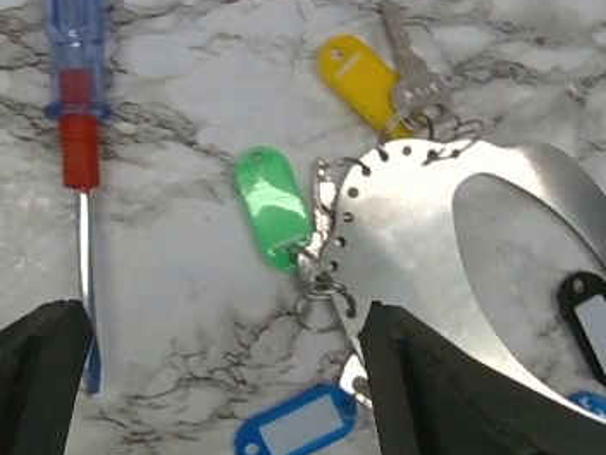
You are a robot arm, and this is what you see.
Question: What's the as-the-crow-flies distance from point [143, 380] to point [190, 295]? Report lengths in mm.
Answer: 36 mm

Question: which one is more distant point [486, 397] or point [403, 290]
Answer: Point [403, 290]

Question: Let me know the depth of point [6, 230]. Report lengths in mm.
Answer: 243 mm

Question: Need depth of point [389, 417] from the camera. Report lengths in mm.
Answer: 131 mm

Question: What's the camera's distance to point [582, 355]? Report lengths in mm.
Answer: 278 mm

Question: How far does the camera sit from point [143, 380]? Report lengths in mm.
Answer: 251 mm

